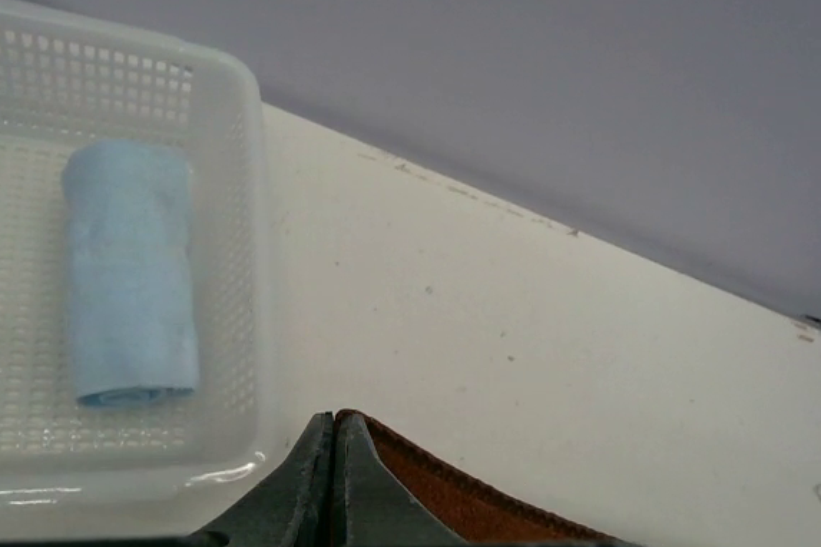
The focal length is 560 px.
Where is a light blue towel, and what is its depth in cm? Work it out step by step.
Location: (125, 188)
Endpoints: (124, 141), (135, 404)
Size in the image = √((135 - 124)² + (404 - 141)²) = 263 px
Real size ≈ 18.8 cm
Depth = focal length · real size / size in the image = 560 · 18.8 / 263 = 40.0 cm
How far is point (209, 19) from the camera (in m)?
0.518
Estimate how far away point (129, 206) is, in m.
0.388
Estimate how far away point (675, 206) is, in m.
0.662
